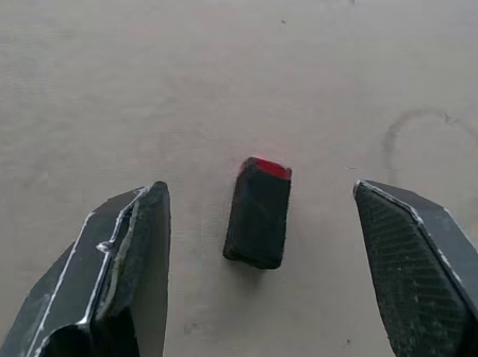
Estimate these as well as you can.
### How much jaw opening does the small black cap near column 258, row 213 require?
16 millimeters

### What distance separates the small black cap near column 258, row 213 from the camera?
122 millimeters

### how long is the thing, the small black cap near column 258, row 213
32 millimeters

